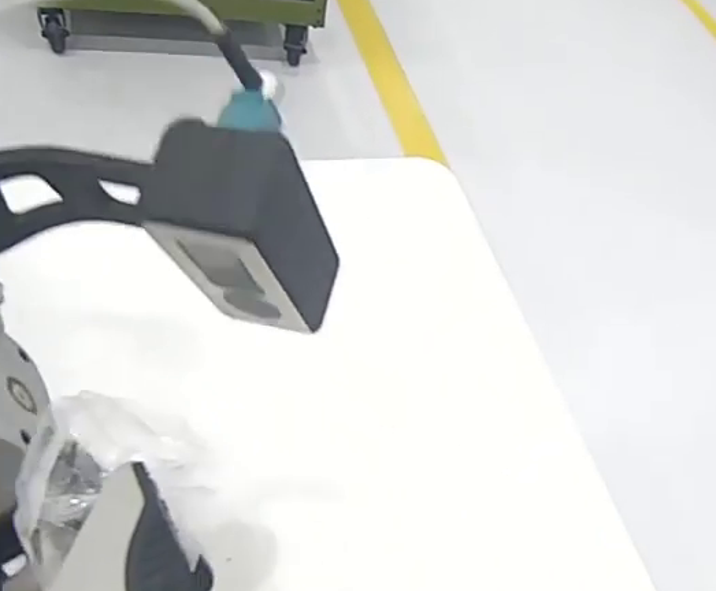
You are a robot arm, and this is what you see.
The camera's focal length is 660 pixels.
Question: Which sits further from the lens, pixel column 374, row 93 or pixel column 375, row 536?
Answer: pixel column 374, row 93

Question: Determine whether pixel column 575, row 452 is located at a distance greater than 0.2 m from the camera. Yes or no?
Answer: yes

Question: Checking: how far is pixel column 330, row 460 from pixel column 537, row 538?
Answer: 0.140 m

